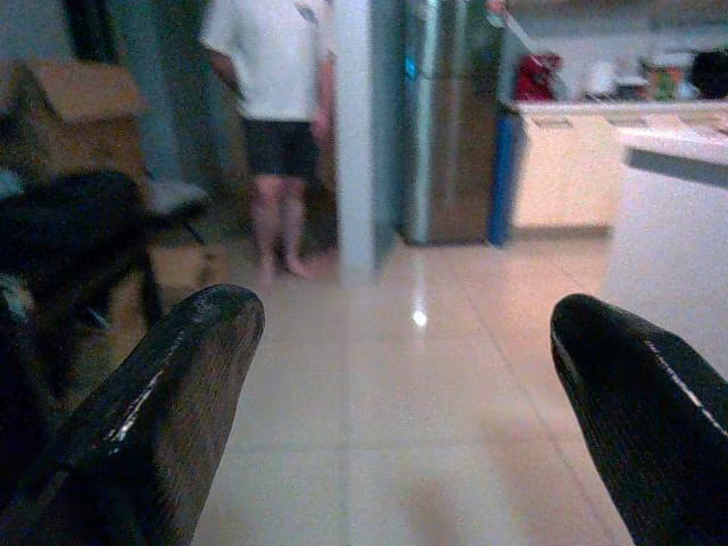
[request] Camera distance of point (629, 461)? Answer in centimetres.
[reply] 7.4
[request] Camera distance of point (671, 151)? Answer in centimetres.
[reply] 86.8
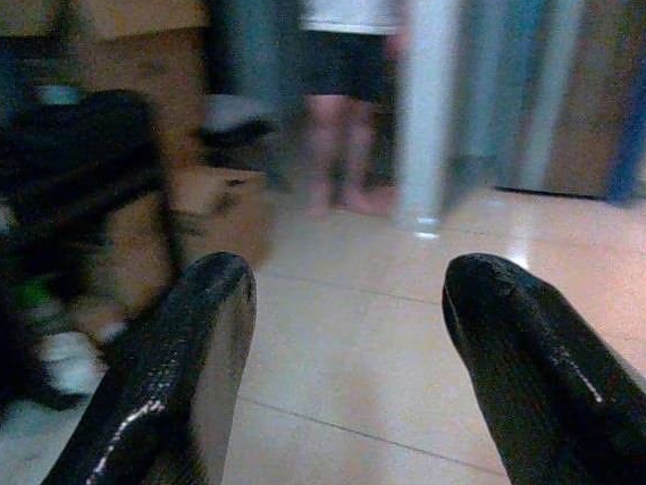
[request] Camera distance of point (517, 482)? Answer in centimetres.
[reply] 8.5
[request] Camera distance of point (55, 393)? Answer in centimetres.
[reply] 98.1
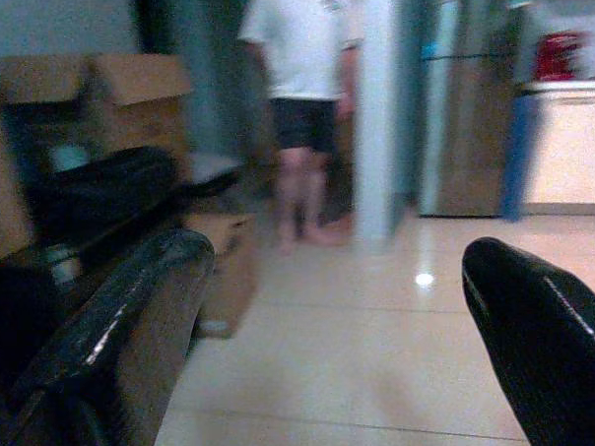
[request] Camera distance of point (571, 286)? Answer in centimetres.
[reply] 7.2
[request] Camera distance of point (513, 335)? Answer in centimetres.
[reply] 8.1
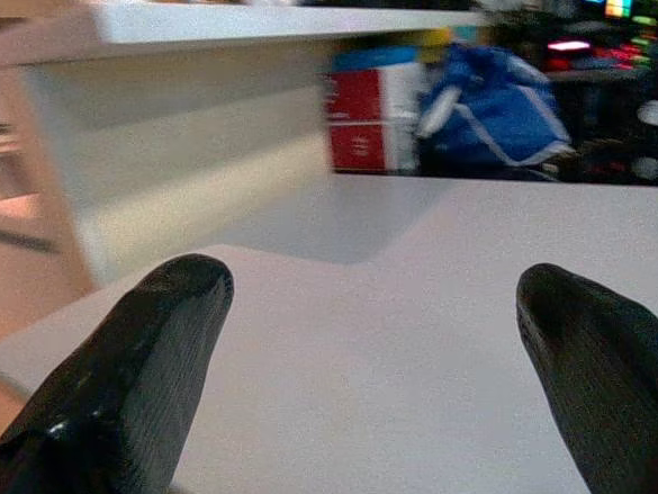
[request] Camera distance of point (647, 120)? Answer in centimetres.
[reply] 89.9
[request] Camera distance of point (340, 74)? Answer in centimetres.
[reply] 91.3
